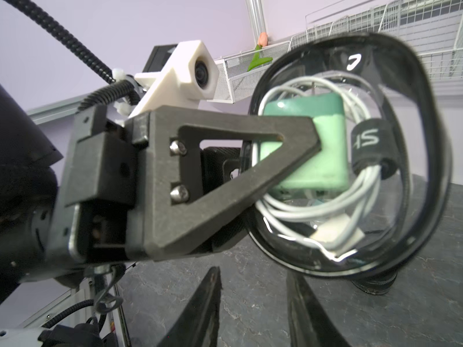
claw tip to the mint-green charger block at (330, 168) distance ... 6.2cm
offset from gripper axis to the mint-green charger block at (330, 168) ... right 3.0cm; up 5.4cm
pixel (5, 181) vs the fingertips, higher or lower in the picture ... higher
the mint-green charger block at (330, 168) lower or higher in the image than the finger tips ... higher
